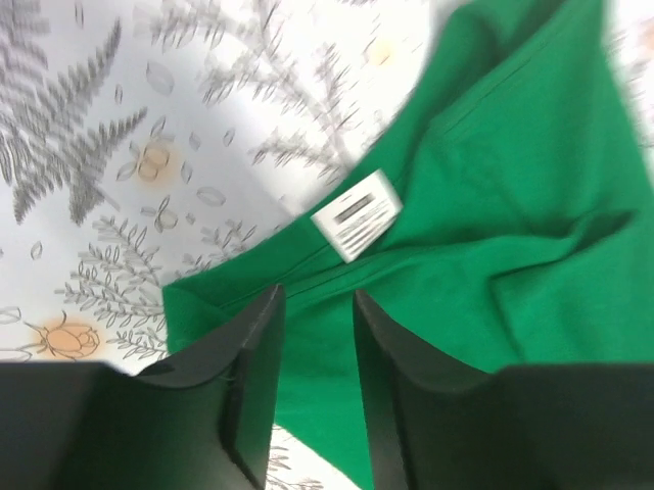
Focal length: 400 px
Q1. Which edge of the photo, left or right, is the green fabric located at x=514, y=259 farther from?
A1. Left

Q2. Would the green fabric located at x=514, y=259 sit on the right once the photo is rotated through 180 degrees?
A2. No

